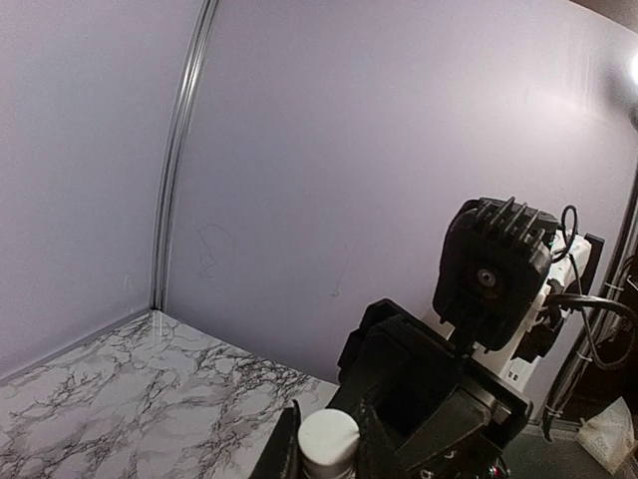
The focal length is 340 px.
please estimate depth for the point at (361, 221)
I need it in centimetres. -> 65.5 cm from the camera.
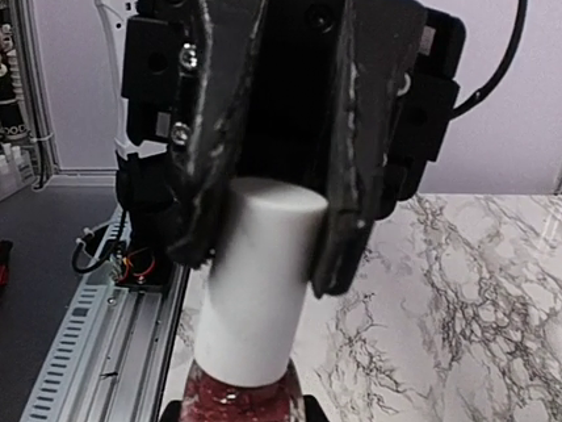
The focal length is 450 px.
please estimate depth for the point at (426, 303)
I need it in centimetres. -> 52.6 cm from the camera.
